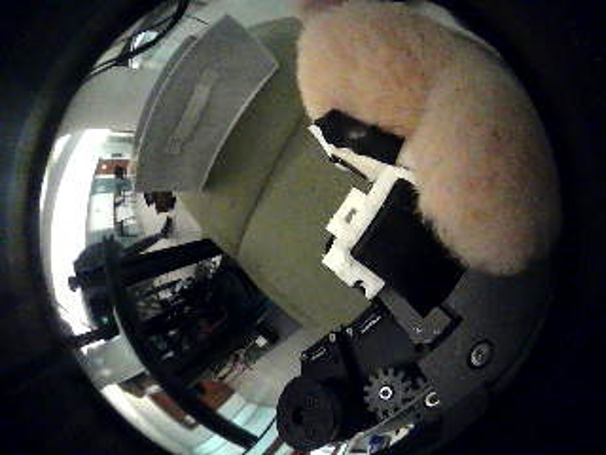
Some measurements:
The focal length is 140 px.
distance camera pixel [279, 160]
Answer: 0.22 m.
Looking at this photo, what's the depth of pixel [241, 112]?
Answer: 0.23 m.
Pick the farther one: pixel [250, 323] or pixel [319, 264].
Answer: Pixel [250, 323].
